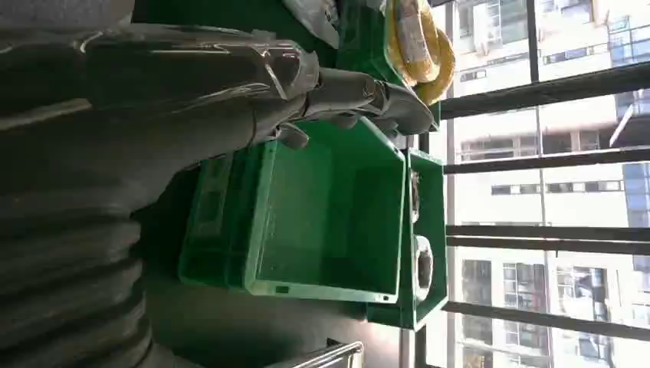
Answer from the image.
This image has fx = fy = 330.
the spot at (294, 277) or the spot at (243, 195) in front ... The spot at (243, 195).
straight-line distance the spot at (243, 195) to the spot at (294, 277) ... 10.3 inches.
